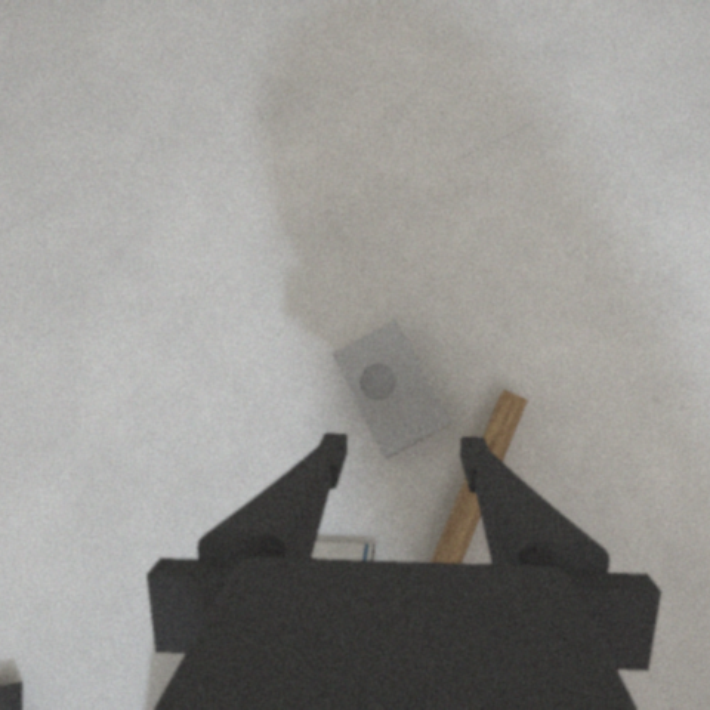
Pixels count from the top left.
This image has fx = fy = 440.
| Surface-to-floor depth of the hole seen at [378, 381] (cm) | 0.6 |
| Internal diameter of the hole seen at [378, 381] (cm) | 2.0 |
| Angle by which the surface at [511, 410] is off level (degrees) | 0 |
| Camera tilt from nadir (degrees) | 17 |
